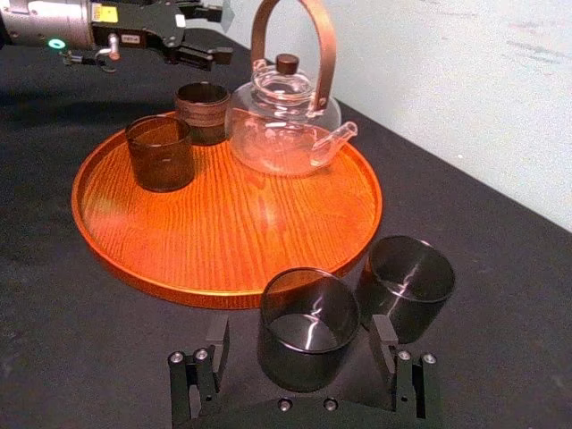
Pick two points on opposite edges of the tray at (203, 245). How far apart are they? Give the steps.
Real span ~ 28.7 cm
Edge pixels: (73, 213), (376, 231)
Apparent span = sqrt((376 - 73)**2 + (231 - 213)**2) = 304 px
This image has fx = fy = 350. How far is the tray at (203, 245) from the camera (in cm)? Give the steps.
Distance from the camera = focal length * real span / apparent span = 350 * 28.7 / 304 = 33.0 cm
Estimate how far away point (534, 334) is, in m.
0.293
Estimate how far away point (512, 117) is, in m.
0.416
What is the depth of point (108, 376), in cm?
23.7
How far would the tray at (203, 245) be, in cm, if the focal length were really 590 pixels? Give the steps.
Distance from the camera = focal length * real span / apparent span = 590 * 28.7 / 304 = 55.7 cm
